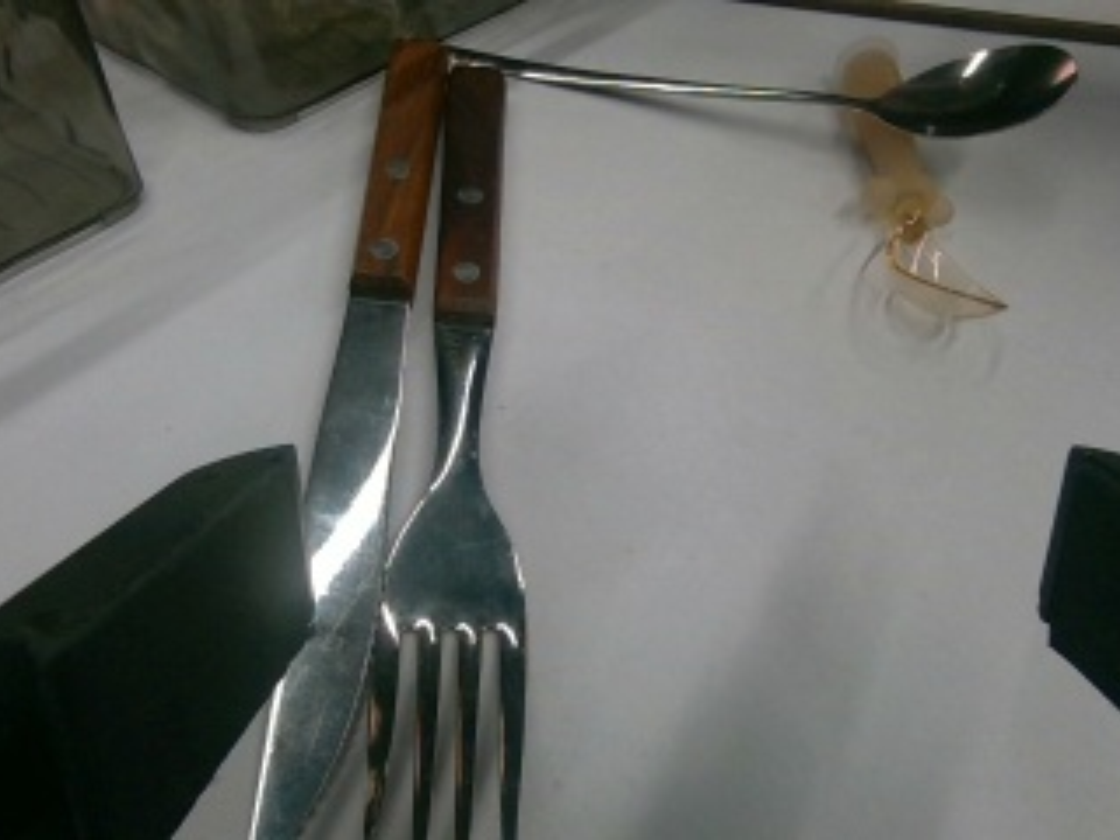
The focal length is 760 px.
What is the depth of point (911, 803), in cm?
12.1
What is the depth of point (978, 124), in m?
0.208
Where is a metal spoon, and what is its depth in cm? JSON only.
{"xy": [978, 96], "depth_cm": 20.7}
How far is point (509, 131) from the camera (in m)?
0.216
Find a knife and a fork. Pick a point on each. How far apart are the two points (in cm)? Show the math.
Knife: at (313, 701), depth ≈ 11.3 cm
Fork: at (453, 579), depth ≈ 12.9 cm
Difference across the image ≈ 2.4 cm
Depth difference = 12.9 - 11.3 = 1.6 cm
Straight-line distance = sqrt(difference across the image^2 + depth difference^2) = sqrt(2.4^2 + 1.6^2) = 2.9 cm
